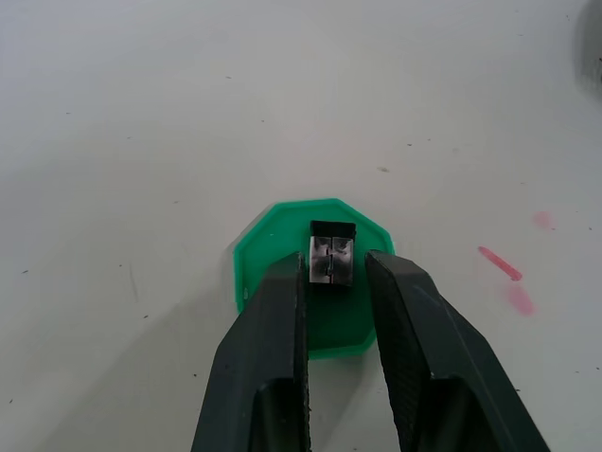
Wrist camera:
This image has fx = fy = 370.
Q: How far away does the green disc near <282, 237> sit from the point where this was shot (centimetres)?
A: 10.9 cm
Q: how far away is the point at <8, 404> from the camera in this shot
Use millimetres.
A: 91 mm
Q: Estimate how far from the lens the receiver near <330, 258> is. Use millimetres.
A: 103 mm
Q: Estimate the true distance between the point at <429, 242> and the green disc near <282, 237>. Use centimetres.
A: 4.4 cm
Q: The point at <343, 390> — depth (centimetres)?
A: 9.1 cm
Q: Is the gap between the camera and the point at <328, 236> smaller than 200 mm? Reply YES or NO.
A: YES
